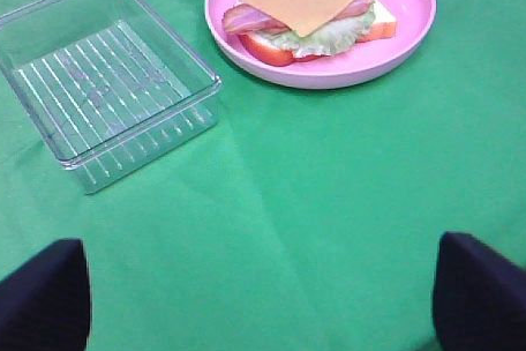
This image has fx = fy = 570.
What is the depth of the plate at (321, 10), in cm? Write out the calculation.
True size: about 20.6 cm
Endpoints: (205, 10), (435, 10)
Apparent size = 435 - 205 = 230 px
Depth = focal length * true size / apparent size = 570 * 20.6 / 230 = 51.1 cm
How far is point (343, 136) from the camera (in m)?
0.456
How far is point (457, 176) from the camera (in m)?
0.428
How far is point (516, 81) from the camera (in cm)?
48.7
